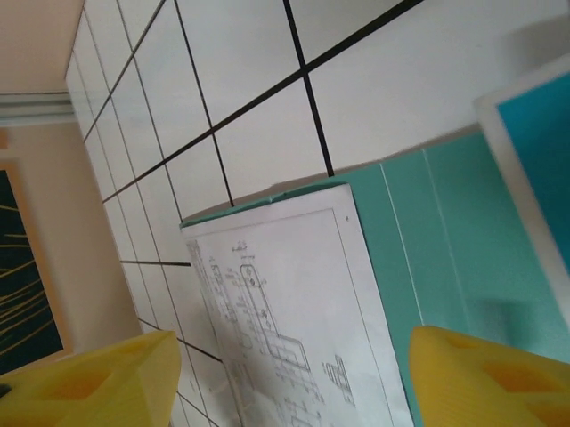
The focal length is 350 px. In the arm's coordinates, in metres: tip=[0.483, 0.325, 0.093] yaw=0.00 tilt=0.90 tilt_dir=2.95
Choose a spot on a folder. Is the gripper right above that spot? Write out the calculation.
Folder: pixel (419, 241)
Spot straight below the gripper: (437, 266)
Error right in the image ≈ -0.008 m
Error up in the image ≈ 0.008 m
Image right, in the arm's axes = (cos(yaw), sin(yaw)) = (cos(0.00), sin(0.00)) = (1.000, 0.000)
Image up, in the arm's axes = (-sin(yaw), cos(yaw)) = (0.000, 1.000)
Move = error right · image right + error up · image up = -0.008 · (1.000, 0.000) + 0.008 · (0.000, 1.000) = (-0.008, 0.008) m
Goal = tip + move = (0.483, 0.325) + (-0.008, 0.008) = (0.475, 0.333) m
Length of the move = √((-0.008)² + 0.008²) = 0.011 m
Lined up (within 0.02 m)? 0.011 < 0.02, so yes
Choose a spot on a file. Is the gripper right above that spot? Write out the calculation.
File: pixel (294, 330)
Spot straight below the gripper: (437, 266)
Error right in the image ≈ -0.087 m
Error up in the image ≈ -0.077 m
Image right, in the arm's axes = (cos(yaw), sin(yaw)) = (cos(0.00), sin(0.00)) = (1.000, 0.000)
Image up, in the arm's axes = (-sin(yaw), cos(yaw)) = (0.000, 1.000)
Move = error right · image right + error up · image up = -0.087 · (1.000, 0.000) + (-0.077) · (0.000, 1.000) = (-0.087, -0.077) m
Goal = tip + move = (0.483, 0.325) + (-0.087, -0.077) = (0.396, 0.248) m
Length of the move = √((-0.087)² + (-0.077)²) = 0.116 m
Lined up (within 0.02 m)? 0.116 ≥ 0.02, so no
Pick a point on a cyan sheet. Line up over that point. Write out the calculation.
Cyan sheet: pixel (543, 151)
Spot straight below the gripper: (437, 266)
Error right in the image ≈ 0.029 m
Error up in the image ≈ 0.047 m
Image right, in the arm's axes = (cos(yaw), sin(yaw)) = (cos(0.00), sin(0.00)) = (1.000, 0.000)
Image up, in the arm's axes = (-sin(yaw), cos(yaw)) = (0.000, 1.000)
Move = error right · image right + error up · image up = 0.029 · (1.000, 0.000) + 0.047 · (0.000, 1.000) = (0.029, 0.047) m
Goal = tip + move = (0.483, 0.325) + (0.029, 0.047) = (0.512, 0.372) m
Length of the move = √(0.029² + 0.047²) = 0.055 m
Lined up to begin with (within 0.02 m)? 0.055 ≥ 0.02, so no
